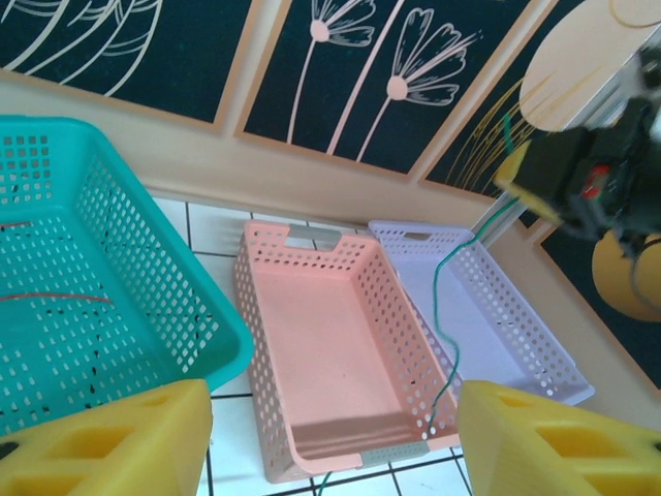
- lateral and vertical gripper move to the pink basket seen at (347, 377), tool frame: right 20 mm, down 294 mm
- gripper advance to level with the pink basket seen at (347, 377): 315 mm
